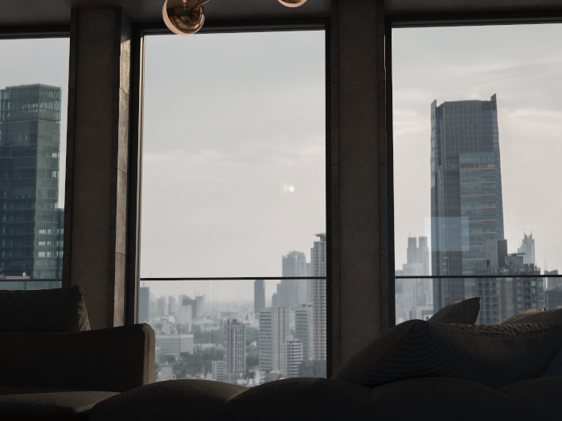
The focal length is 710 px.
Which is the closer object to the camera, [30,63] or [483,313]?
[483,313]

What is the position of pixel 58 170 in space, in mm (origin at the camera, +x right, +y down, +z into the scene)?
(-1689, -297, 5553)

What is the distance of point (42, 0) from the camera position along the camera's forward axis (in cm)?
530

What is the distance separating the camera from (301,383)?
1.09 meters

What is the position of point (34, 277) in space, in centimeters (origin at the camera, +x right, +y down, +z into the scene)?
(-185, 51, 544)

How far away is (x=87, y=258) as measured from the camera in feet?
16.8

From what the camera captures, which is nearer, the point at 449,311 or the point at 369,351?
the point at 369,351

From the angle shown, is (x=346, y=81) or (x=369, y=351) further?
(x=346, y=81)

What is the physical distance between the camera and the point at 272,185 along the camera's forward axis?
5328 millimetres

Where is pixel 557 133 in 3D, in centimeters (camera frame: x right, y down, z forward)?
(202, -56, 512)

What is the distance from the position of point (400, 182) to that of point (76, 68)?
2.51m

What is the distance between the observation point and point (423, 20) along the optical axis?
534cm

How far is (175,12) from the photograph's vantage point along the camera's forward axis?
327cm

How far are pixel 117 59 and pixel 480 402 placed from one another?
4.76 m

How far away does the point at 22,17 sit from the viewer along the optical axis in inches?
220

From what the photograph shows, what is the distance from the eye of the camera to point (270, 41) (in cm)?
551

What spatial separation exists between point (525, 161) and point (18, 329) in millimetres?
4419

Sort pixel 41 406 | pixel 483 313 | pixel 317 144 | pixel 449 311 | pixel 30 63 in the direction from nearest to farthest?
1. pixel 41 406
2. pixel 449 311
3. pixel 483 313
4. pixel 317 144
5. pixel 30 63

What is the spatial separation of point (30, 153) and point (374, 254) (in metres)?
2.76

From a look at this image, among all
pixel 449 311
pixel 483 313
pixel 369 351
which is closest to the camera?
pixel 369 351

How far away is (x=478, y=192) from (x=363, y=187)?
0.88 meters

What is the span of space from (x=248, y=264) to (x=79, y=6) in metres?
2.25

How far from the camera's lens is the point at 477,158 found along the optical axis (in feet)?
17.0
